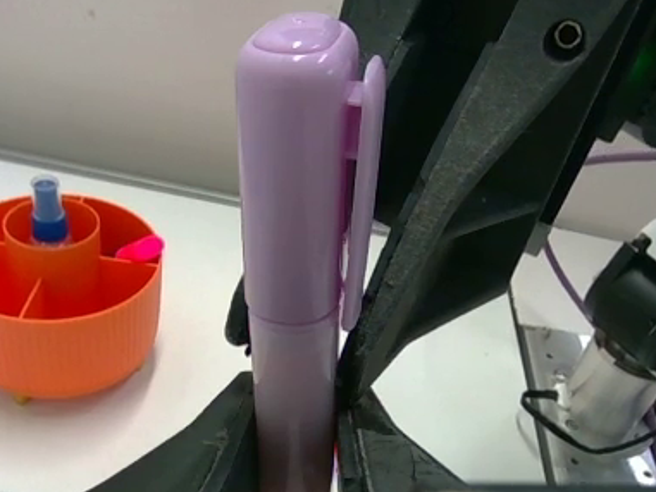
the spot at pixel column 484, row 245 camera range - 15.7 centimeters
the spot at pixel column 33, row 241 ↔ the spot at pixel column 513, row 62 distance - 38.9 centimeters
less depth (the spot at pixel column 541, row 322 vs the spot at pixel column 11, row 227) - The spot at pixel column 11, row 227
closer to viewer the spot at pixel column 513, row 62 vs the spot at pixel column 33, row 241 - The spot at pixel column 513, row 62
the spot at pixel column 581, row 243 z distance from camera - 80.2 centimeters
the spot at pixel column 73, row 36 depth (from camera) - 74.3 centimeters
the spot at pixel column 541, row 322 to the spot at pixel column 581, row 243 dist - 18.4 centimeters
